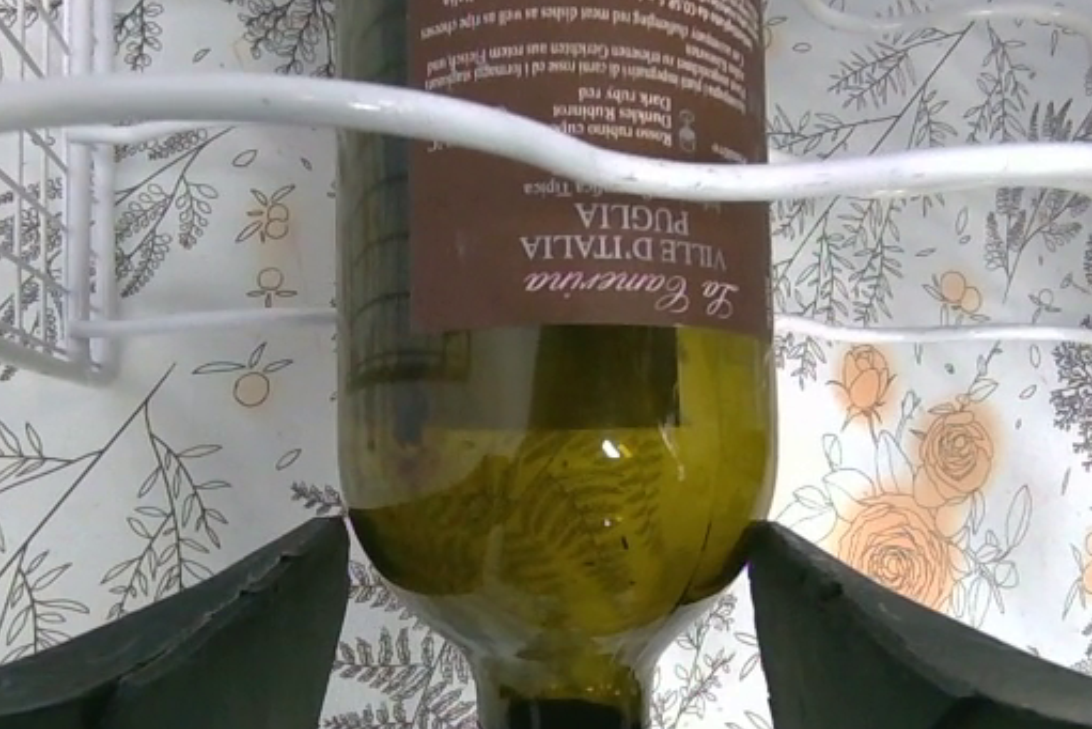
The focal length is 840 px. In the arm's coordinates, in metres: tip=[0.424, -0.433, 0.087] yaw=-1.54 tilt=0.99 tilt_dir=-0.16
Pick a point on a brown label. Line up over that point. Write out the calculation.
Brown label: at (605, 26)
Going straight down, the gripper lands at: (543, 539)
Offset right in the picture ≈ -0.005 m, after correcting for the viewing angle (in raw pixels, the point is right of the landing spot)
Offset up in the picture ≈ 0.070 m
Picture right, in the arm's axes = (cos(yaw), sin(yaw)) = (cos(-1.54), sin(-1.54)) = (0.031, -1.000)
Picture up, in the arm's axes = (-sin(yaw), cos(yaw)) = (1.000, 0.031)
Move = offset right × picture right + offset up × picture up = -0.005 × (0.031, -1.000) + 0.070 × (1.000, 0.031) = (0.070, 0.007) m
New position = tip + move = (0.424, -0.433) + (0.070, 0.007) = (0.494, -0.426) m
Length of the move = √(0.070² + 0.007²) = 0.070 m
Lined up to begin with (within 0.02 m)? 0.070 ≥ 0.02, so no
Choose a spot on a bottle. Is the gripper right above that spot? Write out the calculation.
Bottle: at (558, 379)
Going straight down, the gripper lands at: (543, 539)
Offset right in the picture ≈ -0.009 m
Offset up in the picture ≈ 0.022 m
Picture right, in the arm's axes = (cos(yaw), sin(yaw)) = (cos(-1.54), sin(-1.54)) = (0.031, -1.000)
Picture up, in the arm's axes = (-sin(yaw), cos(yaw)) = (1.000, 0.031)
Move = offset right × picture right + offset up × picture up = -0.009 × (0.031, -1.000) + 0.022 × (1.000, 0.031) = (0.022, 0.010) m
New position = tip + move = (0.424, -0.433) + (0.022, 0.010) = (0.446, -0.423) m
Length of the move = √(0.022² + 0.010²) = 0.024 m
Lined up (within 0.02 m)? 0.024 ≥ 0.02, so no
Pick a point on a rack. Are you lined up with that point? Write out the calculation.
Rack: at (22, 97)
Going straight down, the gripper lands at: (543, 539)
Offset right in the picture ≈ -0.066 m
Offset up in the picture ≈ 0.040 m
Picture right, in the arm's axes = (cos(yaw), sin(yaw)) = (cos(-1.54), sin(-1.54)) = (0.031, -1.000)
Picture up, in the arm's axes = (-sin(yaw), cos(yaw)) = (1.000, 0.031)
Move = offset right × picture right + offset up × picture up = -0.066 × (0.031, -1.000) + 0.040 × (1.000, 0.031) = (0.038, 0.067) m
New position = tip + move = (0.424, -0.433) + (0.038, 0.067) = (0.462, -0.366) m
Length of the move = √(0.038² + 0.067²) = 0.077 m
Lined up (within 0.02 m)? 0.077 ≥ 0.02, so no
